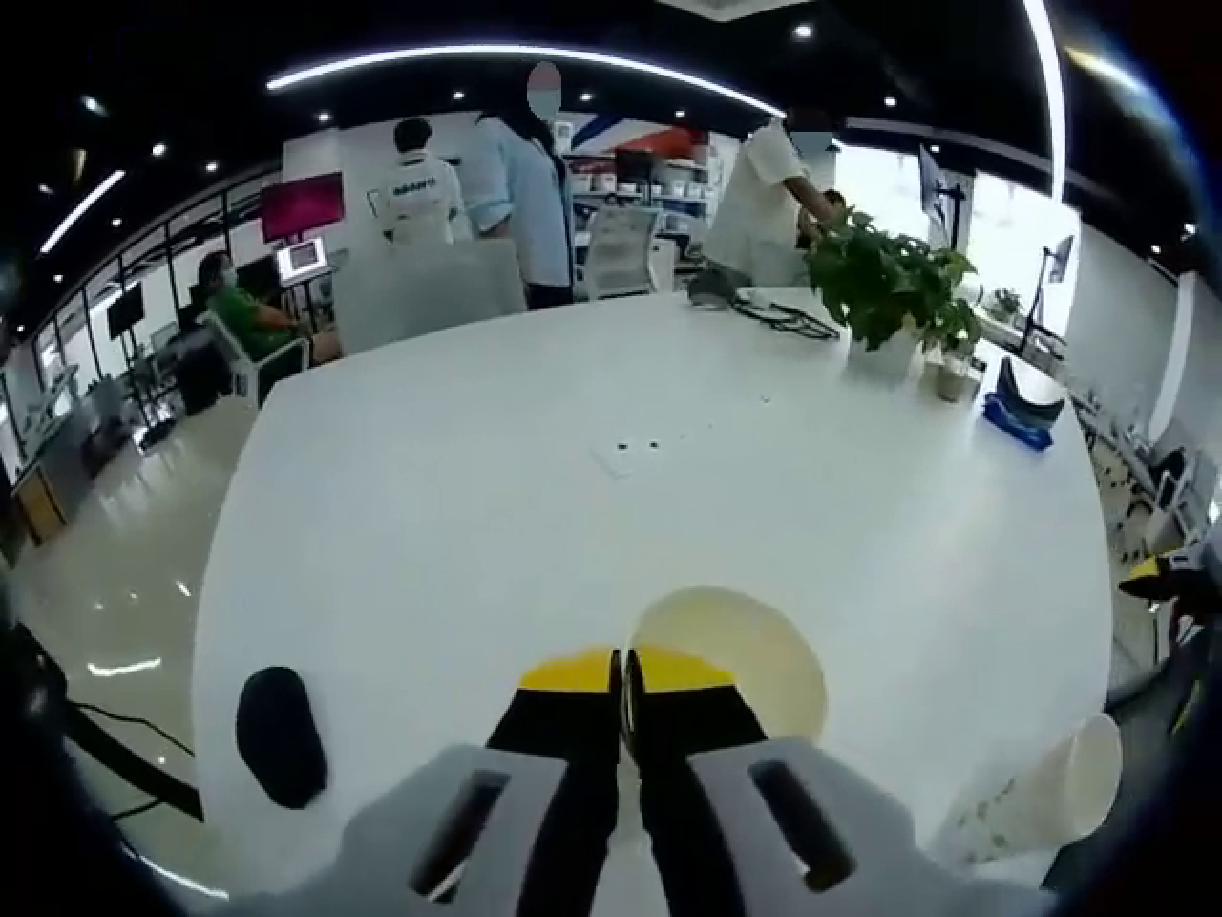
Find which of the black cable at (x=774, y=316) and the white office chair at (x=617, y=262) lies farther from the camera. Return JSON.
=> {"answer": "white office chair"}
